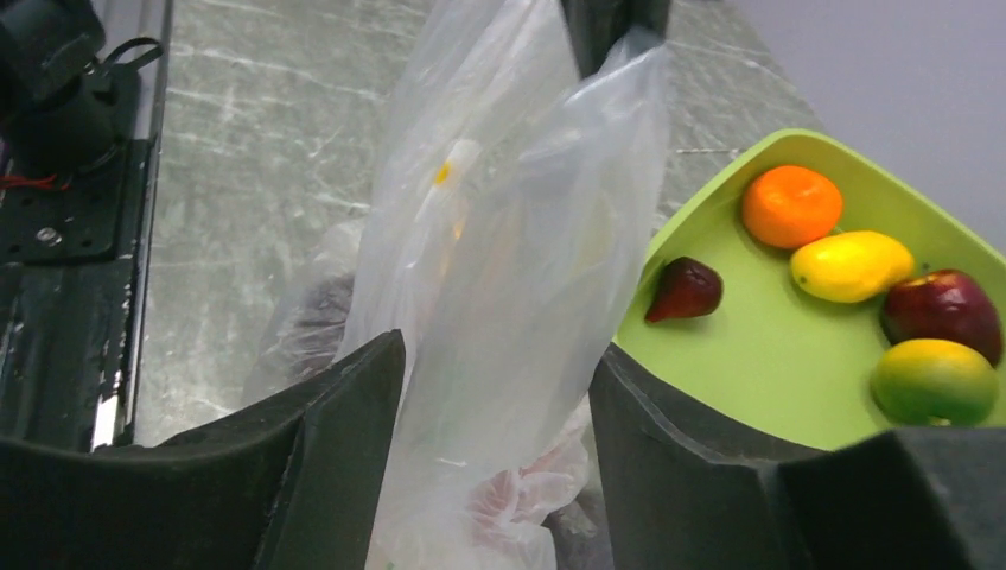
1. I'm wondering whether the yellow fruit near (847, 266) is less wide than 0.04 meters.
nope
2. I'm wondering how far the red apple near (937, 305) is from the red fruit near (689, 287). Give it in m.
It's about 0.215 meters.
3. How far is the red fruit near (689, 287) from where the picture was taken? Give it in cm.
It's about 39.8 centimeters away.
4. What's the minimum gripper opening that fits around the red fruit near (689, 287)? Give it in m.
0.048 meters or so.
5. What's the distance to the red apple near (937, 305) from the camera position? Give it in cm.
It's about 41.9 centimeters away.
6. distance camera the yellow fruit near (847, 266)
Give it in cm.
The depth is 43.6 centimeters.
